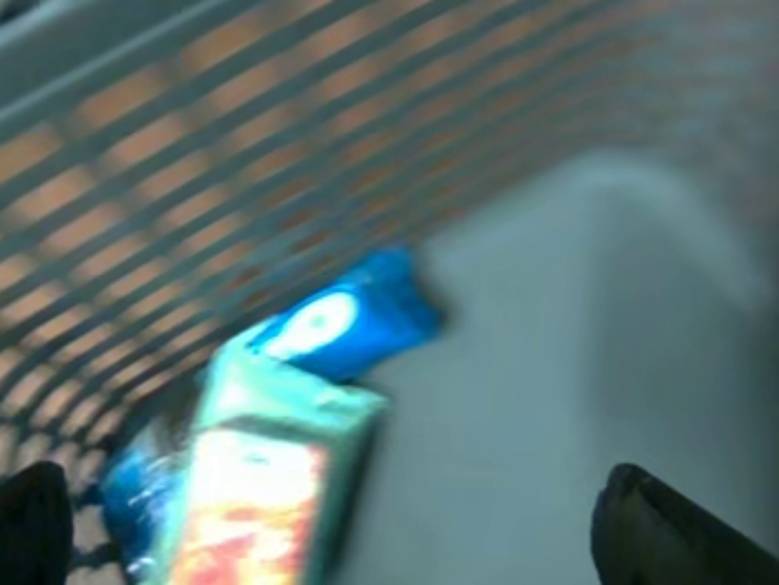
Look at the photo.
Prompt: What would a ruler say the blue packet seen at (370, 315) is, lengthwise?
Response: Approx. 8.0 centimetres

Prompt: Width across the blue packet seen at (370, 315), please.
Response: Approx. 4.7 centimetres

